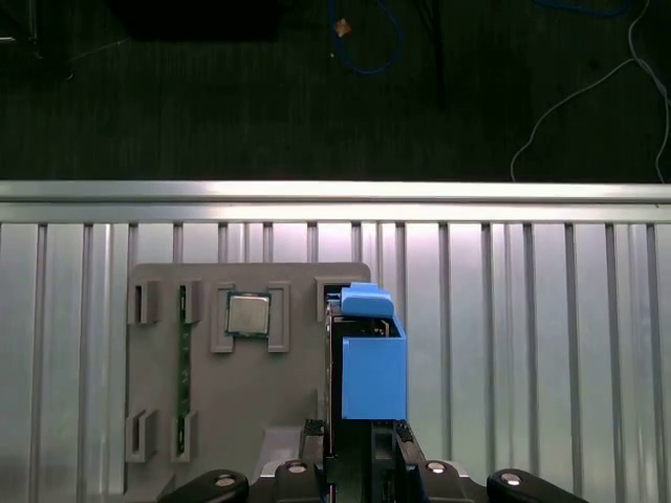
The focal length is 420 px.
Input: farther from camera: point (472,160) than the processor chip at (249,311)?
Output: Yes.
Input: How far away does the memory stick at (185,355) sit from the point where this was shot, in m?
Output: 0.338
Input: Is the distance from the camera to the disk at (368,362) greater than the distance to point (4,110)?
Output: No.
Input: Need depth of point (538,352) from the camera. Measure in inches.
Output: 14.7
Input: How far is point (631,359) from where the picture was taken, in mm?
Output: 377
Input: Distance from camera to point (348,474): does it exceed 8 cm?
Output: Yes.
